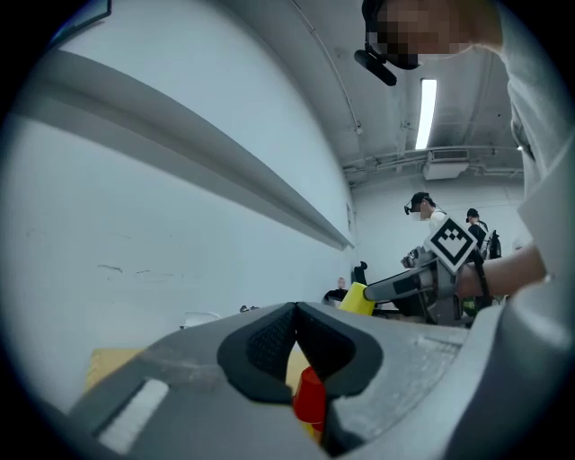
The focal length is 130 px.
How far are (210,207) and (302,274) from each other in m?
0.836

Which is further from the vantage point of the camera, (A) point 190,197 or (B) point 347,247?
(B) point 347,247

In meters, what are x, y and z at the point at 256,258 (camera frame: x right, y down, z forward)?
(-0.184, 0.126, 0.691)

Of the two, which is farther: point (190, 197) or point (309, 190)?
point (309, 190)

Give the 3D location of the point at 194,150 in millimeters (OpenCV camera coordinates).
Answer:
(-397, -343, 431)

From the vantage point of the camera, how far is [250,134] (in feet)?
1.603

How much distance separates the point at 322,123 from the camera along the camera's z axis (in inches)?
66.14

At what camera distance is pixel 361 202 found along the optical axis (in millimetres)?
3010

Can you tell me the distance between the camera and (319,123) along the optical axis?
1561 millimetres

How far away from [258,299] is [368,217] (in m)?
3.024

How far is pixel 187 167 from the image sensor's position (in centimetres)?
41.5

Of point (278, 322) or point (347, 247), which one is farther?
point (347, 247)

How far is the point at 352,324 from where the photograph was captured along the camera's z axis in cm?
6.7

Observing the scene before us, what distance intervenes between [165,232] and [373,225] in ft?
10.836

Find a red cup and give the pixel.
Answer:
[309, 399]

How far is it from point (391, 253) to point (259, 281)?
2.871 m

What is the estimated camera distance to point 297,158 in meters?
0.849

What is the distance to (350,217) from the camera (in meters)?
2.641
